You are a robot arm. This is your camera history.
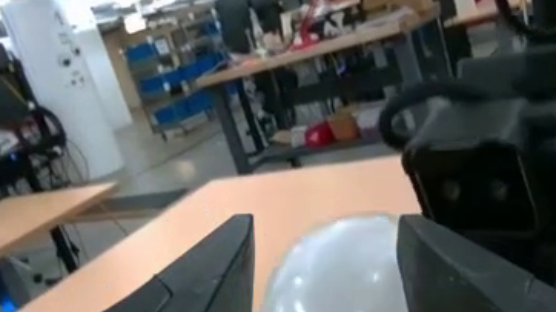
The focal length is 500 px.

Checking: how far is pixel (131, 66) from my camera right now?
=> 5.41 meters.
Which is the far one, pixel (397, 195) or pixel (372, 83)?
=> Pixel (372, 83).
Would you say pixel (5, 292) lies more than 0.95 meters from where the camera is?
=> Yes.
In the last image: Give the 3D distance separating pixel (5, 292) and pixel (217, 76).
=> 1.53 meters.
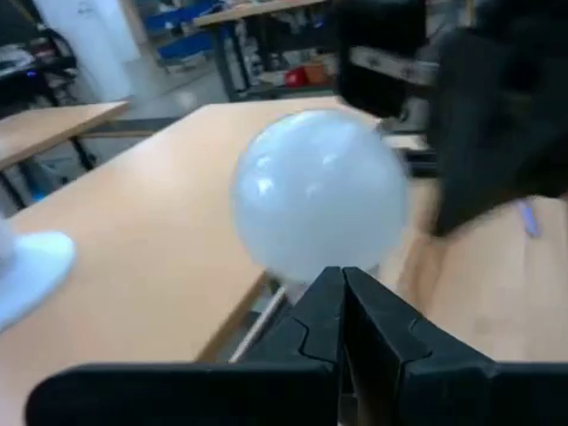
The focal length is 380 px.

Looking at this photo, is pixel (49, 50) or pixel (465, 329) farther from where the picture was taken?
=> Pixel (49, 50).
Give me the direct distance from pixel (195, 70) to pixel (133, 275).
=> 5.22 meters.
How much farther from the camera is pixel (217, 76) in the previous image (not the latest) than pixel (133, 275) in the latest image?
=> 2.11 meters.
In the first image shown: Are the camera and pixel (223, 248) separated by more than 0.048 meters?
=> Yes.
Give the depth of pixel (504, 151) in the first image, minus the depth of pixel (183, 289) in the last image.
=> -0.36 meters.
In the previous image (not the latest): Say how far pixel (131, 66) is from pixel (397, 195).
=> 4.95 meters.
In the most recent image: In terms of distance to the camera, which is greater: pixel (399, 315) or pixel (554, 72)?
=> Pixel (554, 72).
